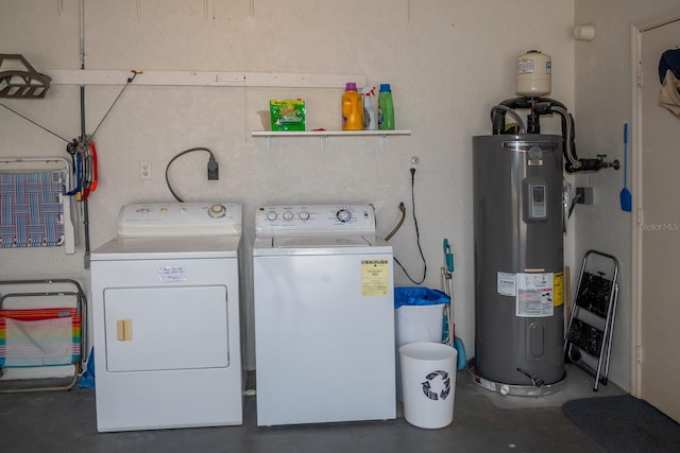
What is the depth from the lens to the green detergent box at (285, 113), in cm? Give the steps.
Edges: (269, 115), (306, 115)
True size across the line of sight ~ 21.5 cm
Size in pixels = 306 - 269 = 37 px
Focal length ~ 620 px
Distance from the camera = focal length * true size / size in pixels = 620 * 21.5 / 37 = 360.3 cm
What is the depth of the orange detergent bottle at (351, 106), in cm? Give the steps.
Edges: (352, 82), (352, 131)
True size across the line of sight ~ 29.5 cm
Size in pixels = 131 - 82 = 49 px
Distance from the camera = focal length * true size / size in pixels = 620 * 29.5 / 49 = 373.3 cm
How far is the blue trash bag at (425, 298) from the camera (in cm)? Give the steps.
Edges: (394, 302), (450, 297)
True size across the line of sight ~ 33.5 cm
Size in pixels = sqrt((450 - 394)**2 + (302 - 297)**2) = 56 px
Distance from the camera = focal length * true size / size in pixels = 620 * 33.5 / 56 = 370.9 cm
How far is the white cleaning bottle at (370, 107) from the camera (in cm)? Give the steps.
Edges: (368, 86), (371, 130)
True size across the line of sight ~ 26.9 cm
Size in pixels = sqrt((371 - 368)**2 + (130 - 86)**2) = 44 px
Distance from the camera = focal length * true size / size in pixels = 620 * 26.9 / 44 = 379.0 cm
